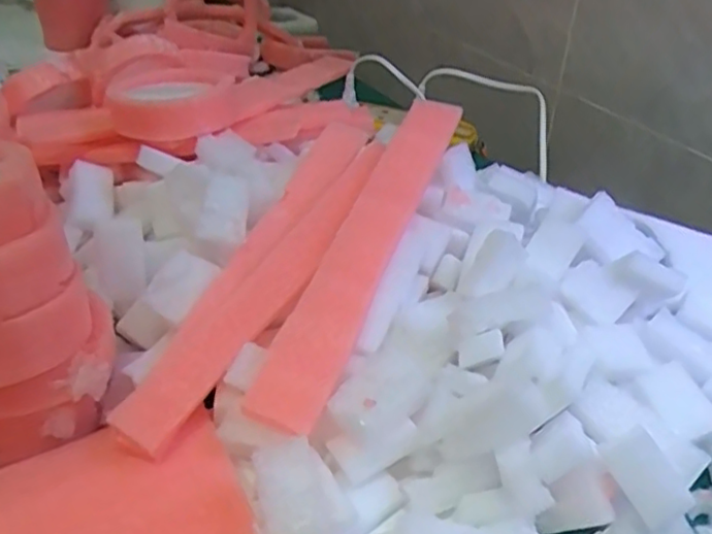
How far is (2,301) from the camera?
325 millimetres

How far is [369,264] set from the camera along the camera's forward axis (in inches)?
17.86

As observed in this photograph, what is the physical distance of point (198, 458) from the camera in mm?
395

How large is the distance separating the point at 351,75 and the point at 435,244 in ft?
1.122

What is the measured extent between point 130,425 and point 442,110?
0.321 m

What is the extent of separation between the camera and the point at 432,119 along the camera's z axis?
0.523 meters

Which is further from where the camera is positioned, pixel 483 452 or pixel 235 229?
pixel 235 229

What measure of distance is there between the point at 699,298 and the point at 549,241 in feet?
0.363

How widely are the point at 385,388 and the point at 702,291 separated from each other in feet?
0.831

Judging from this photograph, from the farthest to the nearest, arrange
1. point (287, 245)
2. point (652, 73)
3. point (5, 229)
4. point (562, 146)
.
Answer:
point (562, 146), point (652, 73), point (287, 245), point (5, 229)

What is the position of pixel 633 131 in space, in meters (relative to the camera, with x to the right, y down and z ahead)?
(0.299, -0.147, 0.734)

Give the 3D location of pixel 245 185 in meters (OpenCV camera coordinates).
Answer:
(-0.081, -0.060, 0.497)

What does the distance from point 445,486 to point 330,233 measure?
186mm

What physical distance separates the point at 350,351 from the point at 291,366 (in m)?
0.038

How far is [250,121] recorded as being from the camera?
0.634 meters

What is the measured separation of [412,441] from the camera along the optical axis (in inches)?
15.12

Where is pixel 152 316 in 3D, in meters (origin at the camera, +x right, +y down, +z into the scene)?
(-0.141, 0.035, 0.470)

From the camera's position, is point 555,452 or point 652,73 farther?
point 652,73

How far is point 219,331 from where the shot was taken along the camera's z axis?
0.416 m

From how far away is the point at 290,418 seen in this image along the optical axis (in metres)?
0.383

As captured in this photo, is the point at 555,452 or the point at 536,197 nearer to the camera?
the point at 555,452

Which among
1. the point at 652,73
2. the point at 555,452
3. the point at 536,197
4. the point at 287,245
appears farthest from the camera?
the point at 652,73

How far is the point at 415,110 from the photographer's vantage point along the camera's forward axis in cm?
53.7
